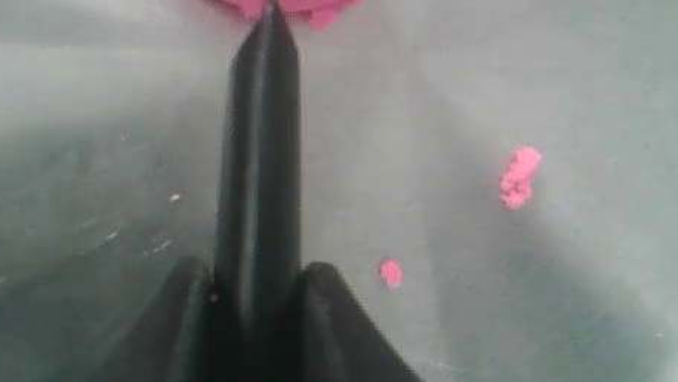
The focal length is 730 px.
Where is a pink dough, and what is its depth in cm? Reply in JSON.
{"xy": [520, 172], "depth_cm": 18.3}
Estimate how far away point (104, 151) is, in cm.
16.1
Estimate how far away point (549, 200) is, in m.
0.185
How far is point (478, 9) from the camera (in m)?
0.185
